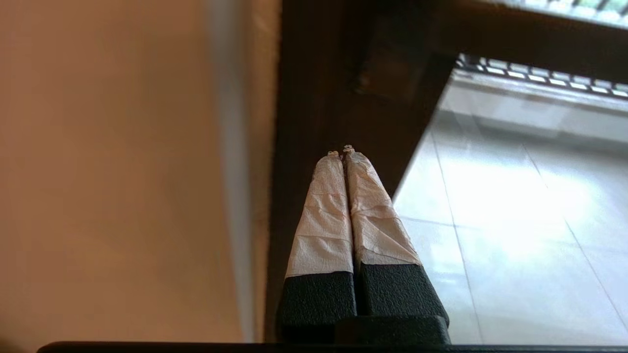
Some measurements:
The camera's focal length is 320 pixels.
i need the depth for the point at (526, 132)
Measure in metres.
About 1.97 m.
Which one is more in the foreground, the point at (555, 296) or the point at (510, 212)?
The point at (555, 296).
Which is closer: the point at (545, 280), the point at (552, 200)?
The point at (545, 280).
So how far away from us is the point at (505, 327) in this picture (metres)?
About 1.17 m.
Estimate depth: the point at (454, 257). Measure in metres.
About 1.35 m.
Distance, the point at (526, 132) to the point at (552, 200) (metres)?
About 0.51 m.
